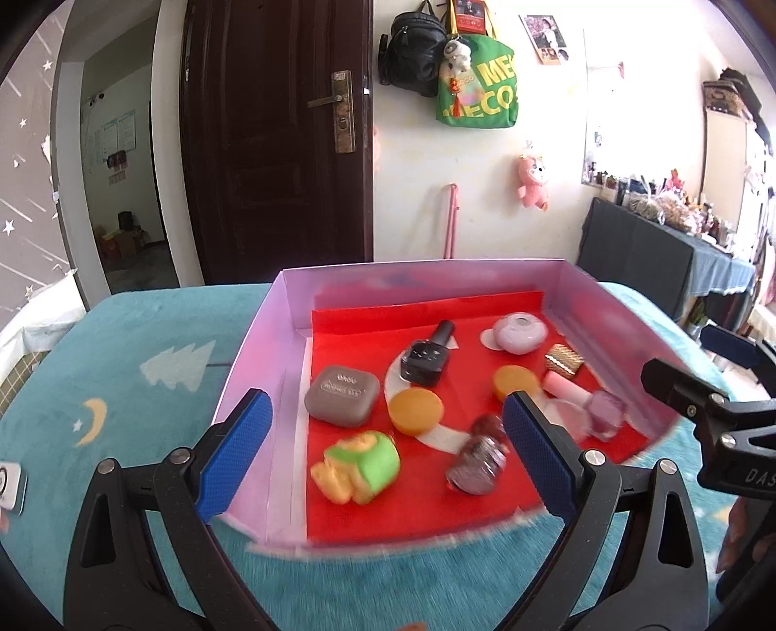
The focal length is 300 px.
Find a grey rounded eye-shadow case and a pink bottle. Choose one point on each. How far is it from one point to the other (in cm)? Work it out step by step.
Grey rounded eye-shadow case: at (340, 397), depth ≈ 20.1 cm
Pink bottle: at (605, 408), depth ≈ 17.1 cm
Difference across the image ≈ 19.6 cm
Depth difference = 20.1 - 17.1 = 3.0 cm
Total distance = √(difference across the image² + depth difference²) = √(19.6² + 3.0²) = 19.8 cm
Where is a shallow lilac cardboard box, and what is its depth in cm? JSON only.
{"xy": [612, 340], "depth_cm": 22.6}
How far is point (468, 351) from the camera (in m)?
0.27
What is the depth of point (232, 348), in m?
0.27
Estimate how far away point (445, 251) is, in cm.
123.9
